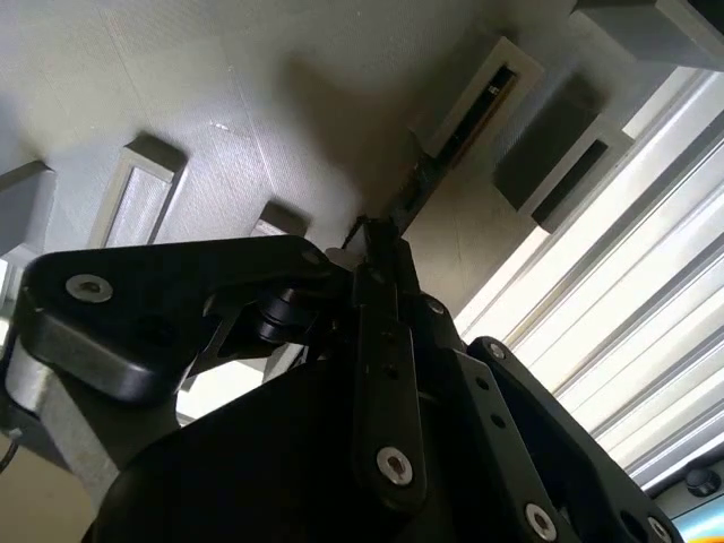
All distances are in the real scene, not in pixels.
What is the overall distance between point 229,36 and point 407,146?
6.4 cm

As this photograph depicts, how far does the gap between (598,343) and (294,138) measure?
161mm

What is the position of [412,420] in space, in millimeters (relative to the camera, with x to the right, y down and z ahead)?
(8, 24, 72)

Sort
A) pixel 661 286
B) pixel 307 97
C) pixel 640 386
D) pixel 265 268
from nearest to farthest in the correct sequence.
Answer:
pixel 265 268
pixel 307 97
pixel 661 286
pixel 640 386

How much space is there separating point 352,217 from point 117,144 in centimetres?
8.2

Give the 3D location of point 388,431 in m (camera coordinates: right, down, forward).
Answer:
(0.004, 0.024, 0.068)

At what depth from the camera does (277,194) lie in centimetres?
15.7

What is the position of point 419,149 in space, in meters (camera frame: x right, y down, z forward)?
(0.020, -0.041, 0.150)

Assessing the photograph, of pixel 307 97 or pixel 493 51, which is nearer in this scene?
pixel 493 51

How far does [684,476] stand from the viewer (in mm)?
249

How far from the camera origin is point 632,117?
147 mm

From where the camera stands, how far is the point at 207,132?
0.15 m

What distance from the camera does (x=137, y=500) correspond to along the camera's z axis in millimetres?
51

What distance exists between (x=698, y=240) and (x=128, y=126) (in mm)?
216

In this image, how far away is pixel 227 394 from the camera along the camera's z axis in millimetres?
215

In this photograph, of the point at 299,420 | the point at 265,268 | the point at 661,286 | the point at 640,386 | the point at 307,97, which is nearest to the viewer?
the point at 299,420

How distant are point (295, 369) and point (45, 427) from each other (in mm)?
41

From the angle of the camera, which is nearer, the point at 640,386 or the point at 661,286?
the point at 661,286

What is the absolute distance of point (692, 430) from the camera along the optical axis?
0.765 feet

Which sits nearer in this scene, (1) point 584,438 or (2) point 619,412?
(1) point 584,438

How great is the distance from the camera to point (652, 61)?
0.441ft

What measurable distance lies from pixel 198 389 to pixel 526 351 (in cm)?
15.5

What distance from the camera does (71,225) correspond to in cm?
16.1
